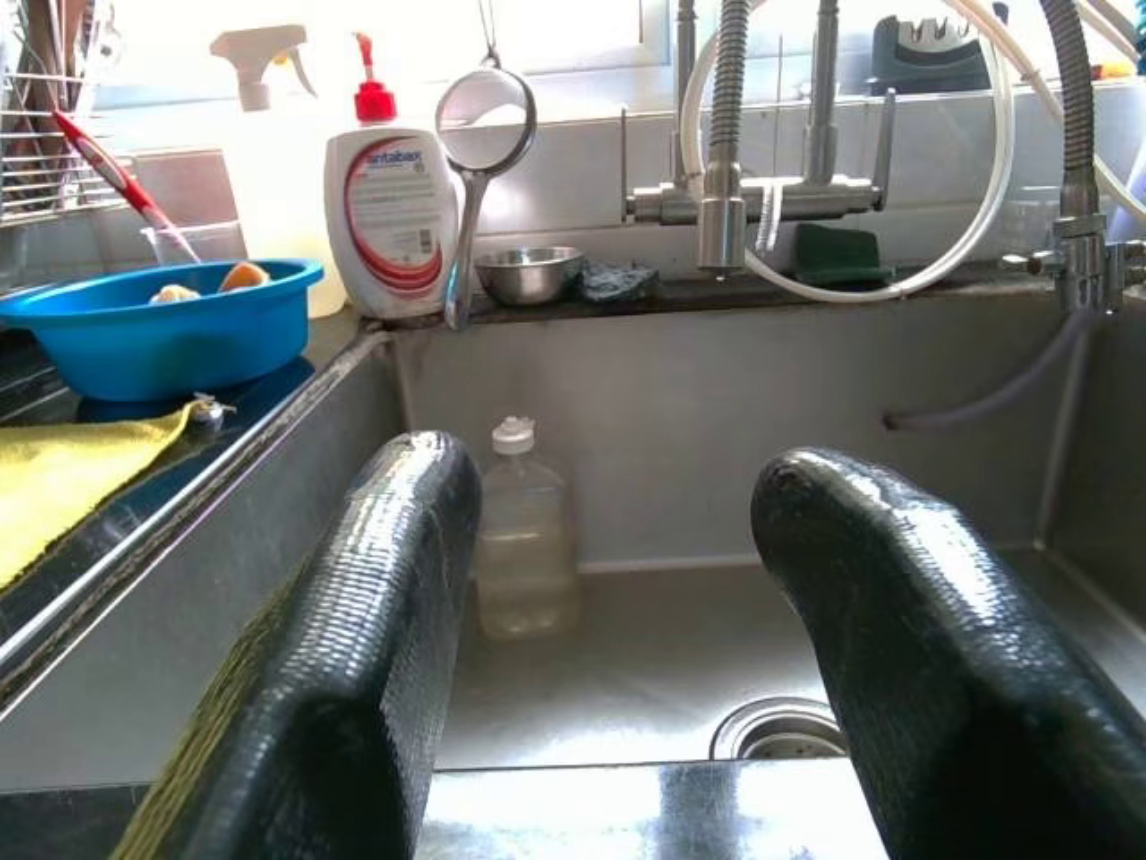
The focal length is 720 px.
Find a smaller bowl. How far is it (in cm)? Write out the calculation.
Pixel: (523, 276)
Opposite edges: (478, 276), (581, 276)
Span in pixels = 581 - 478 = 103 px
Actual span ≈ 7.6 cm
Distance from the camera = focal length × actual span / span in pixels = 720 × 7.6 / 103 = 53.1 cm
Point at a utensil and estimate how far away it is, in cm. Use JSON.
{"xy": [487, 115], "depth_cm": 53.7}
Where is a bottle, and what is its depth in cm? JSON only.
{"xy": [523, 559], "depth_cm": 52.9}
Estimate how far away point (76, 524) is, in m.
0.263
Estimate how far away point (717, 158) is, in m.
0.345
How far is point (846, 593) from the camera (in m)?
0.077
